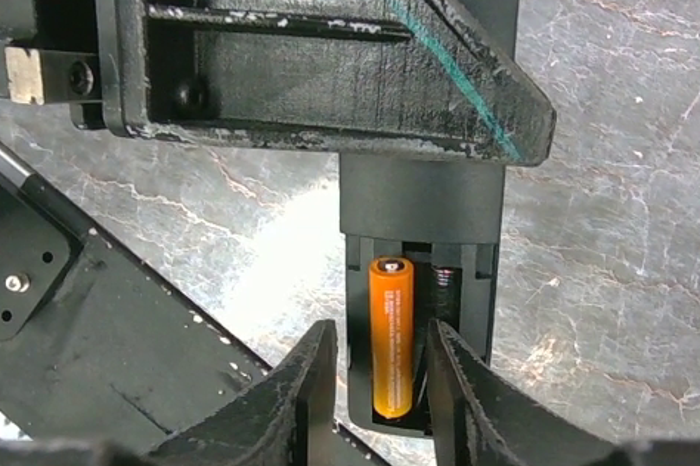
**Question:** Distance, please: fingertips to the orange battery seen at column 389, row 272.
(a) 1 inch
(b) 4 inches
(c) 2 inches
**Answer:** a

